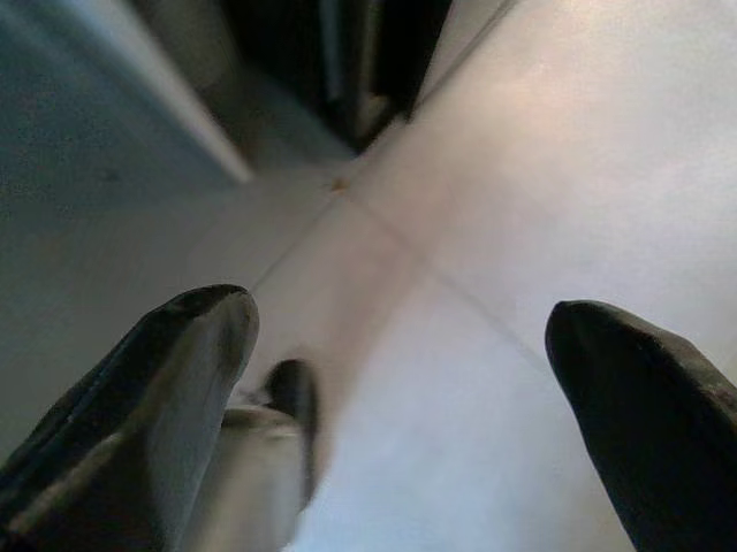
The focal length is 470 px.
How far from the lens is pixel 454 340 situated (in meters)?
0.653

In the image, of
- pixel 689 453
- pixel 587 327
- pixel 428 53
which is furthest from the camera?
pixel 428 53

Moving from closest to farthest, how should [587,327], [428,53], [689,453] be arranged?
1. [689,453]
2. [587,327]
3. [428,53]

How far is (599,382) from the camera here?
84 millimetres

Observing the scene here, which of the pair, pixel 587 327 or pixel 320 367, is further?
pixel 320 367

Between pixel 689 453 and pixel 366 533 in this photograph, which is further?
pixel 366 533

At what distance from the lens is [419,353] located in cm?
64.7

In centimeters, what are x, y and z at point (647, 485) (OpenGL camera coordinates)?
(4.3, -3.3, -7.1)

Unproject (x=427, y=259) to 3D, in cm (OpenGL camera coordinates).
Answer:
(8.4, 1.6, -66.3)

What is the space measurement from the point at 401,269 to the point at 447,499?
0.322 m

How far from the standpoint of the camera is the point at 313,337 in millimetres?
632

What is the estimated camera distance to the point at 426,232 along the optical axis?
26.32 inches

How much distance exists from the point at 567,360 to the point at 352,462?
58.1 cm

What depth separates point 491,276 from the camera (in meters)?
0.666

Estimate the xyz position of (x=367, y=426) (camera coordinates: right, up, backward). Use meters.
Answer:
(-0.001, -0.210, -0.630)

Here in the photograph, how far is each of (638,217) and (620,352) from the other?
2.422 ft

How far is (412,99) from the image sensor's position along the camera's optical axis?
0.622 metres

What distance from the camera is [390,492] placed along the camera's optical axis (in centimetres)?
62.6

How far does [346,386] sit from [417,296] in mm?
159

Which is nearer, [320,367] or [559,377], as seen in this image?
[559,377]

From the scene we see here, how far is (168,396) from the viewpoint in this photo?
0.064 meters

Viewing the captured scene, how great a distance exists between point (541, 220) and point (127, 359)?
69.4cm

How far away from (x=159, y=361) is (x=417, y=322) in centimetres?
59.7
